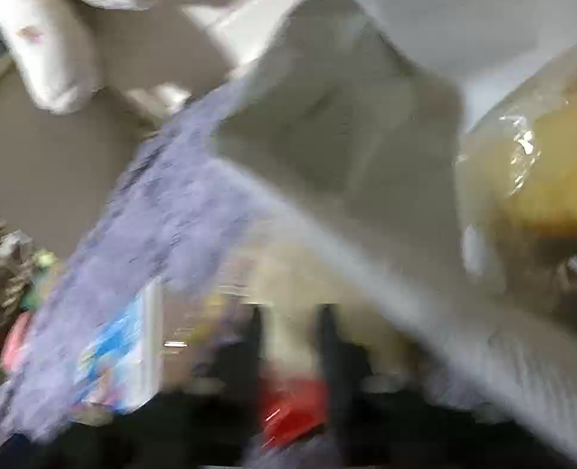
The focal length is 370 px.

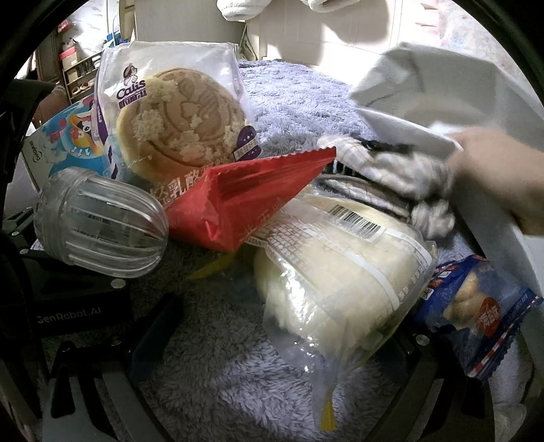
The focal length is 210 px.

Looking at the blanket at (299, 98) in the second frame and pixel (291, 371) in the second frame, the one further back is the blanket at (299, 98) in the second frame.
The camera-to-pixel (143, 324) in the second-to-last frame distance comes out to 172 mm.
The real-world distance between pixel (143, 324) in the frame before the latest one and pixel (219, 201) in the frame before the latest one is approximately 156 mm.
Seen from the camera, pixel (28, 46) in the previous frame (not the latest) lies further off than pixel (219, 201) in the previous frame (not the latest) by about 60 mm.
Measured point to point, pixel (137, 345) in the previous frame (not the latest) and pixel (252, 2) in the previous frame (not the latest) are 387 mm apart.
